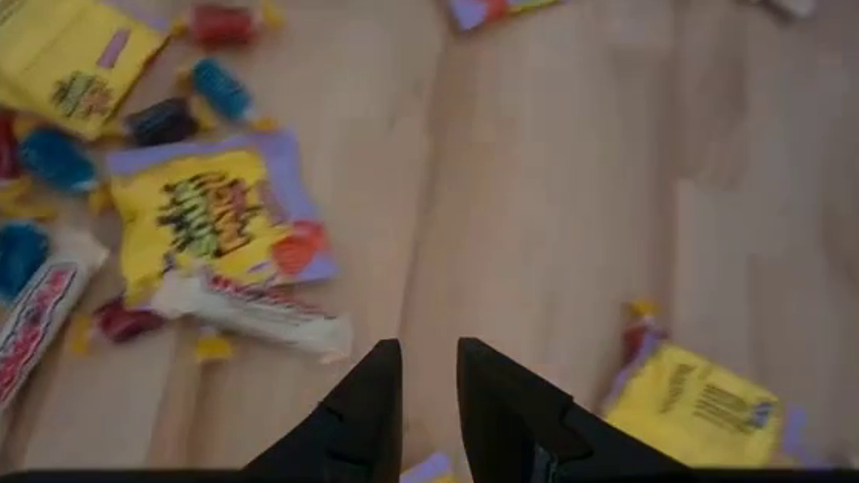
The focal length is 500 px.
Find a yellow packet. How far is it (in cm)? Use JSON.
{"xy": [700, 412], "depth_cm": 21.4}
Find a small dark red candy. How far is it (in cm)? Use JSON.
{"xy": [124, 323], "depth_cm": 19.5}
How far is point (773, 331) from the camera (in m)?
0.259
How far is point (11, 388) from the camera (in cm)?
18.2
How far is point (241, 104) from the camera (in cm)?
22.8
